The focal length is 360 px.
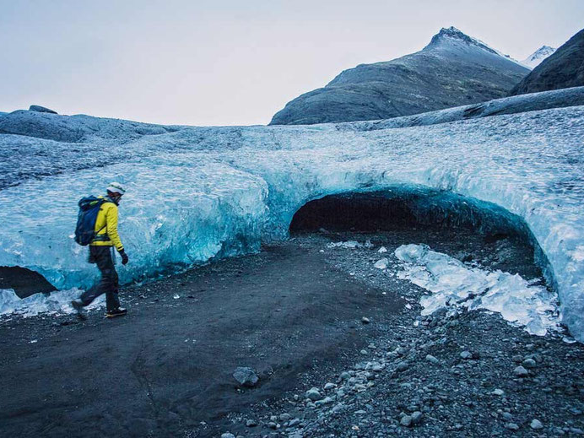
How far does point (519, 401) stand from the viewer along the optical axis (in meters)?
2.72

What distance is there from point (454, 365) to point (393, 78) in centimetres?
3160

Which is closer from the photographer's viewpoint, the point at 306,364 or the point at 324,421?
the point at 324,421

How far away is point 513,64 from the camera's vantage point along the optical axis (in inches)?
2182

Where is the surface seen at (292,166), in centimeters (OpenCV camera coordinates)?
(2, -139, 969)

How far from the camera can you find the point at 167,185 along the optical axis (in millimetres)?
7955

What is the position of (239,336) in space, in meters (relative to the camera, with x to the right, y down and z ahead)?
(-0.62, 1.39, 4.34)

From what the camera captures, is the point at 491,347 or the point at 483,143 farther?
the point at 483,143

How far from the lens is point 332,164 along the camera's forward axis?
9.74 metres

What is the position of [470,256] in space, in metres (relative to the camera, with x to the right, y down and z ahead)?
(3.39, 0.70, 6.78)

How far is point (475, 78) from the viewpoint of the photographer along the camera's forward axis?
1505 inches

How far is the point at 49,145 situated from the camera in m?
10.7

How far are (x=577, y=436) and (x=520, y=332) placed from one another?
163 cm

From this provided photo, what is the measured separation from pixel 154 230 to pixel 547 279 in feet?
20.9

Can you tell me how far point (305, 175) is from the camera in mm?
9478

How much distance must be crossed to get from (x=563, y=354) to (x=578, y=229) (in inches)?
72.3

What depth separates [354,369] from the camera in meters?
3.76

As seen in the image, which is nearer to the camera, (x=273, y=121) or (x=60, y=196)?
(x=60, y=196)

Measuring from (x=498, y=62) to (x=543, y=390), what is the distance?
62.7 m

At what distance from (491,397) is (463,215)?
20.0 feet

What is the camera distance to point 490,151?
7878mm

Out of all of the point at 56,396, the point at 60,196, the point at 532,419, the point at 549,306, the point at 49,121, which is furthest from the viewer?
the point at 49,121

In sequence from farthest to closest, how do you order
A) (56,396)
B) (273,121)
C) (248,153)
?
(273,121) > (248,153) > (56,396)
